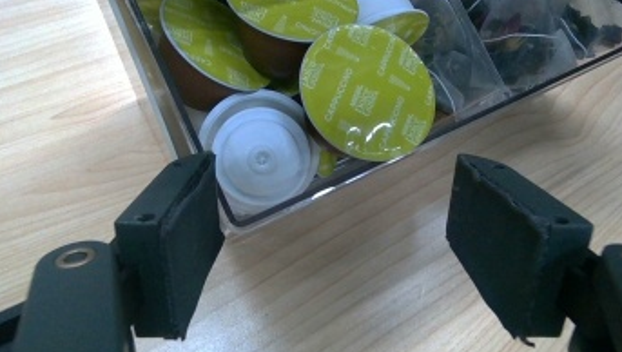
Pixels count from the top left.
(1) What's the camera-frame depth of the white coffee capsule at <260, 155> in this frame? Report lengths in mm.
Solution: 145 millimeters.
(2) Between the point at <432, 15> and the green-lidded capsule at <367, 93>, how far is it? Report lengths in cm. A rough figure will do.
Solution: 9 centimeters.
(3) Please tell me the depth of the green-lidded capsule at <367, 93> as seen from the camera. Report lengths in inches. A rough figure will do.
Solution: 6 inches.
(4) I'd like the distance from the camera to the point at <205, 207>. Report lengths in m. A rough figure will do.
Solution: 0.09 meters.
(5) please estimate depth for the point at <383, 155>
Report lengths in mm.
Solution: 141 millimeters.
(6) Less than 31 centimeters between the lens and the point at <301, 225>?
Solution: Yes.
